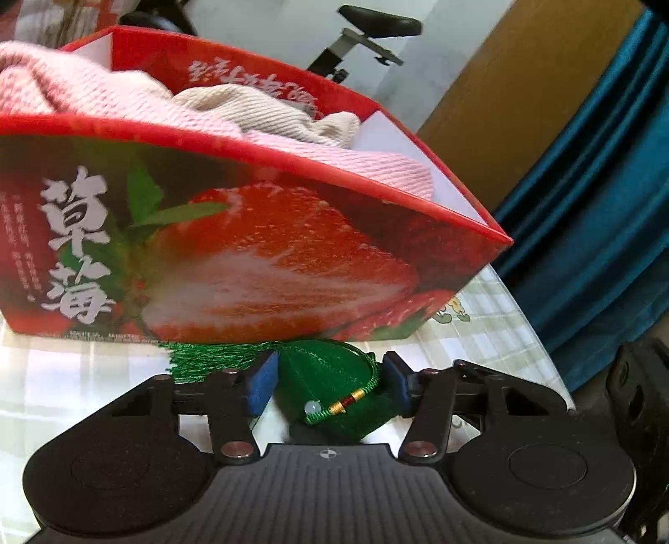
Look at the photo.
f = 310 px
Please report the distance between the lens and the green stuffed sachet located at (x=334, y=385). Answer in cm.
It's 14.0 centimeters away.
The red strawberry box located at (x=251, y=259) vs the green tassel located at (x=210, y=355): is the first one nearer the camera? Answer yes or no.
yes
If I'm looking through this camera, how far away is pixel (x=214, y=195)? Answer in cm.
It's roughly 9.8 centimeters from the lens.
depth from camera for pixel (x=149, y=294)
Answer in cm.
About 12.3 centimeters.
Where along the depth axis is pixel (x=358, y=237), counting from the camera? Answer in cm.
Depth: 13.7 centimeters.
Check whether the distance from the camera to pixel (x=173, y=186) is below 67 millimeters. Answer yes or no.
no
